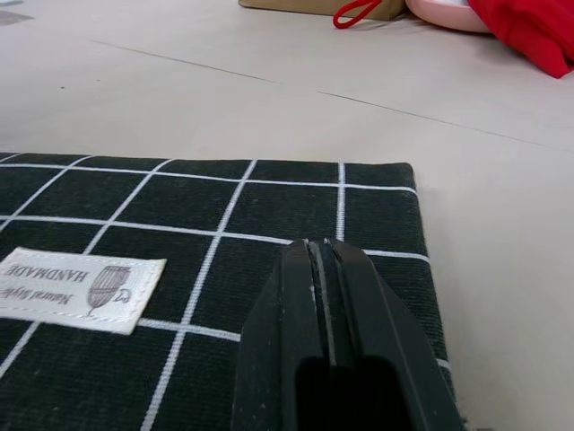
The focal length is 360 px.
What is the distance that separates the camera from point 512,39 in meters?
0.277

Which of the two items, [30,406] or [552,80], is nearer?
[30,406]

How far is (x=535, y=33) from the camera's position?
0.260 metres

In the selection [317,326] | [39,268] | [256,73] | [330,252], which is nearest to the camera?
[317,326]

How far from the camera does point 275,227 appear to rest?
0.416 ft

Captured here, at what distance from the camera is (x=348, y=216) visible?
0.430 ft

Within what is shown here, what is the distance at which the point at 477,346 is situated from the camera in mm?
105

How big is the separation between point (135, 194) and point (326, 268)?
10.0 cm

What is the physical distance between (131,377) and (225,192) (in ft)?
0.249

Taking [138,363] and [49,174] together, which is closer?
[138,363]

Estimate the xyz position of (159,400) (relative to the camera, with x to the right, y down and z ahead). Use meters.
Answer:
(-0.030, 0.045, 0.084)

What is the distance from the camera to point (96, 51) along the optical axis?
1.180 ft

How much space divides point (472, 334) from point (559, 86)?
9.52 inches

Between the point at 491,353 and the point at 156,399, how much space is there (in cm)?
9.3

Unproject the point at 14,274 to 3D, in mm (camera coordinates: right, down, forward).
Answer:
(-88, 19, 114)

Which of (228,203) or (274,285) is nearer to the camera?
(274,285)

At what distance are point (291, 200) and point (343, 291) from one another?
0.242 ft

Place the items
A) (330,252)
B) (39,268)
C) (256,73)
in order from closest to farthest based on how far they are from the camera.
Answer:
(330,252) → (39,268) → (256,73)

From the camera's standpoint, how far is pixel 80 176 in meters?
0.155

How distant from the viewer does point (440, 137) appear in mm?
211

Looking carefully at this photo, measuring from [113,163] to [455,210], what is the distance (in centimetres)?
15.6

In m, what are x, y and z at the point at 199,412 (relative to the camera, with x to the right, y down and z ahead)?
(-0.020, 0.046, 0.082)

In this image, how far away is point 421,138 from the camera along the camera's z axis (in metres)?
0.210
